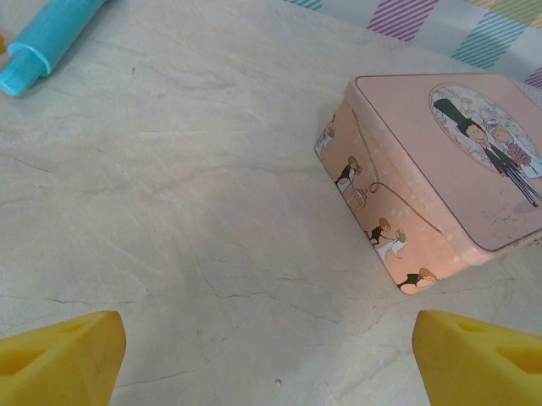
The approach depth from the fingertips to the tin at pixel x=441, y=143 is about 0.193 metres.
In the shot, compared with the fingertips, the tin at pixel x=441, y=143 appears higher.
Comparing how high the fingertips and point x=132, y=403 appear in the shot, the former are higher.
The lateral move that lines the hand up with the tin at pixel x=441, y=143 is 0.142 metres to the right.
